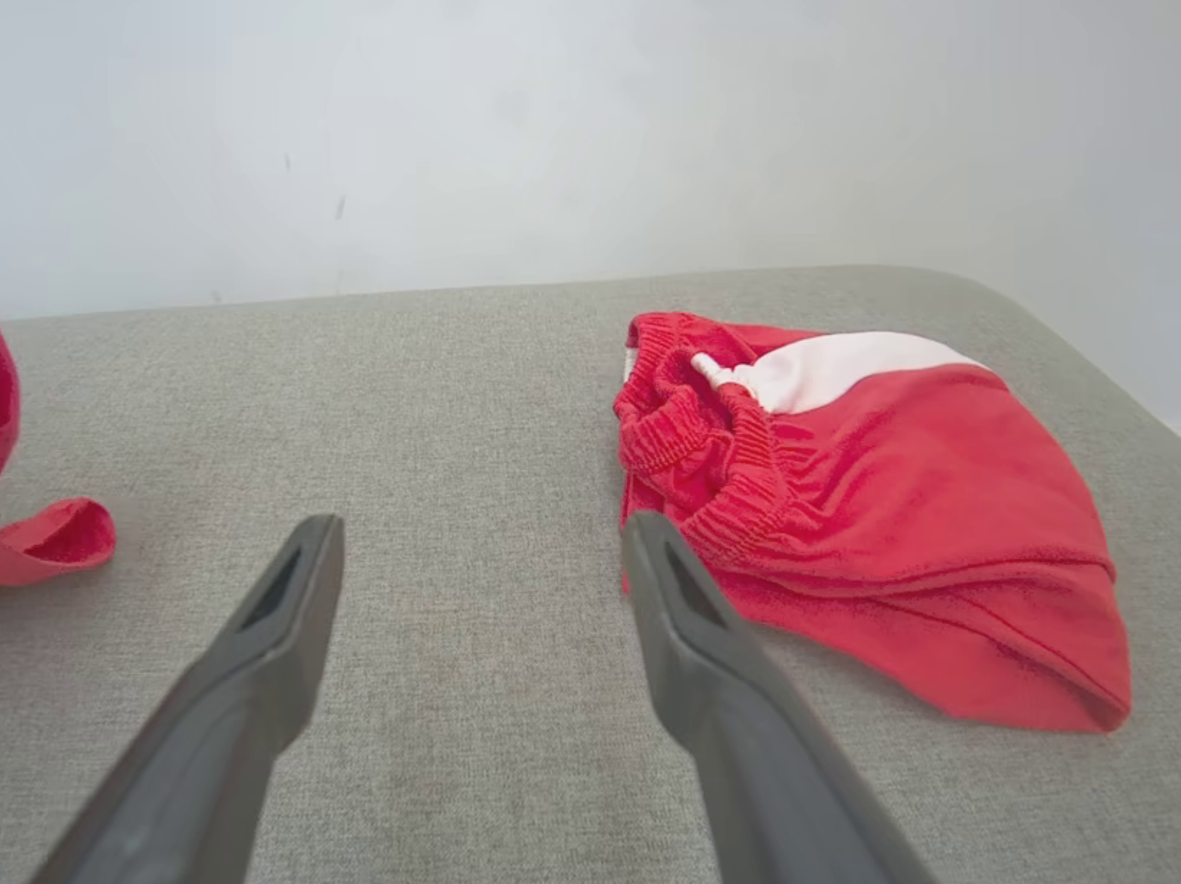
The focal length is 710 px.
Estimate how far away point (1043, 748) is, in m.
0.20
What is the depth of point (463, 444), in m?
0.29
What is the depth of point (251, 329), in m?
0.39
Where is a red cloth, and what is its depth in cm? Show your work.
Position in the image: (882, 513)
Endpoints: (627, 474), (1114, 569)
Apparent span = sqrt((1114 - 627)^2 + (569 - 474)^2) = 496 px
Physical span ≈ 14.6 cm
Distance from the camera = focal length * physical span / apparent span = 710 * 14.6 / 496 = 20.9 cm
